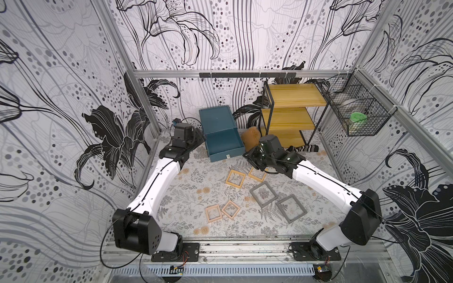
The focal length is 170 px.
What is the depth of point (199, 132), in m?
0.735
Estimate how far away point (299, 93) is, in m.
1.008
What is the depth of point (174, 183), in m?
0.980
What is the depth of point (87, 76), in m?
0.659
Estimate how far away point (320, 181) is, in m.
0.497
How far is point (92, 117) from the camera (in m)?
0.692
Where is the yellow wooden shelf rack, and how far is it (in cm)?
(311, 96), 99.2 cm
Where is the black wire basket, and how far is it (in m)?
(363, 109), 0.906 m
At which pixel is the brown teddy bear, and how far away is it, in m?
(253, 132), 1.037 m
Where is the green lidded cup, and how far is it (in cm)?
(357, 121), 73.2 cm
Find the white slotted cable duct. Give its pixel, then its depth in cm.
(147, 269), 71.8 cm
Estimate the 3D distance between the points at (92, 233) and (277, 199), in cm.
84.1
